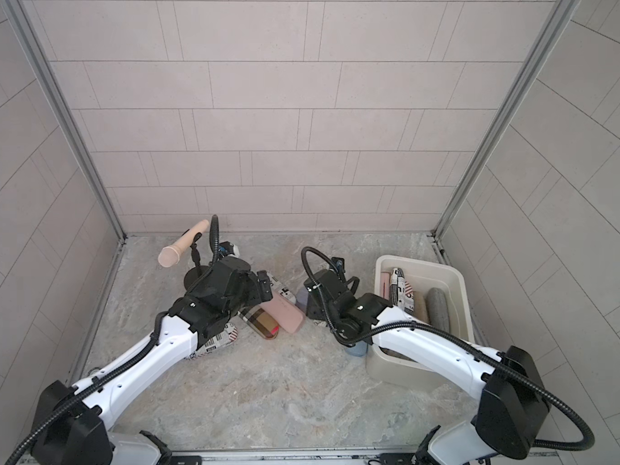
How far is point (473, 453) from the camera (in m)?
0.549
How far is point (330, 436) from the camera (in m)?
0.794
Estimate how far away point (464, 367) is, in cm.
46.4
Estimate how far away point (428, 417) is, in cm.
82.4
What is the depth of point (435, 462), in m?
0.635
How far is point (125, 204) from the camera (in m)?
1.168
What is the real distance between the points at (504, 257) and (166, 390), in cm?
98.8
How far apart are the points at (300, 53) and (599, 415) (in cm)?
101.0
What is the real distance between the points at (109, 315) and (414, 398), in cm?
88.0
